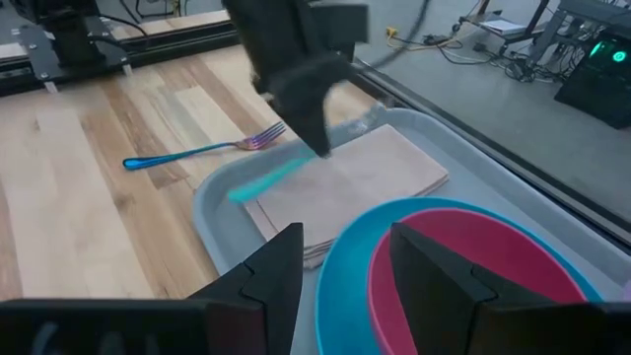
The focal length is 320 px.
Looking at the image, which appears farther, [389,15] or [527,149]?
[389,15]

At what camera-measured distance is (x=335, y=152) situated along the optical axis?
16.70 inches

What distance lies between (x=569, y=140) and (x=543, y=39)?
109.1 cm

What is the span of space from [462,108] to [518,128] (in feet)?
1.198

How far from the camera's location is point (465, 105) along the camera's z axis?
222.4 centimetres

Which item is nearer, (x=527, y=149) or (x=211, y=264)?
(x=211, y=264)

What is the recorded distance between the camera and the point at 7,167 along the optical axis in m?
0.366

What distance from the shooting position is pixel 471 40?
9.816 ft

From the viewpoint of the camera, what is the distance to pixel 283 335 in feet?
0.246

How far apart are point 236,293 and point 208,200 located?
0.305 meters

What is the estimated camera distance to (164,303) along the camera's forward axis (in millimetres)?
36

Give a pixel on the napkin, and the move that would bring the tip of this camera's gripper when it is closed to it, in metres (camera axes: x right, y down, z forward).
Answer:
[364,177], offset (0.047, -0.020, 0.287)

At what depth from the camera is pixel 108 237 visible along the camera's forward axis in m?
0.315

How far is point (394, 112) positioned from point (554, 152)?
1.976 metres

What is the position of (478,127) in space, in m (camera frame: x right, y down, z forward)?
(1.034, -0.331, 2.048)

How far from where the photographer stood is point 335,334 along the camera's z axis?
0.822 ft

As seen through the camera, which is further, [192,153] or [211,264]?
[192,153]

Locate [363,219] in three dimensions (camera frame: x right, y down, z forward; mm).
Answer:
(44, 39, 308)
